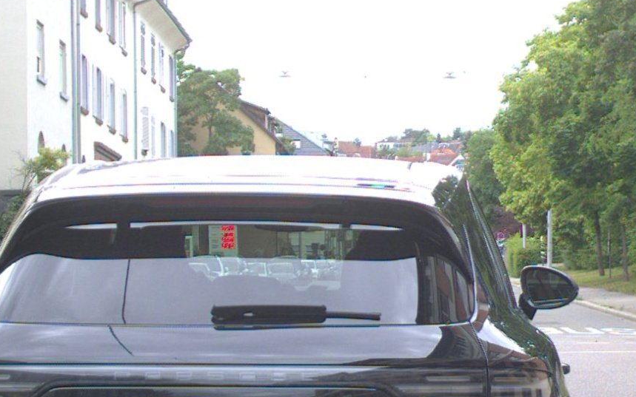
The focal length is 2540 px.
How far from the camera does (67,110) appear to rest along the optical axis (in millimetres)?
71578

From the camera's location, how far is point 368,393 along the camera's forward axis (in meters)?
6.45

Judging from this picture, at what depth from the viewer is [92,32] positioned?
7727 cm

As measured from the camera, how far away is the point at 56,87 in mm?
70132

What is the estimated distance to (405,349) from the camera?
649 cm
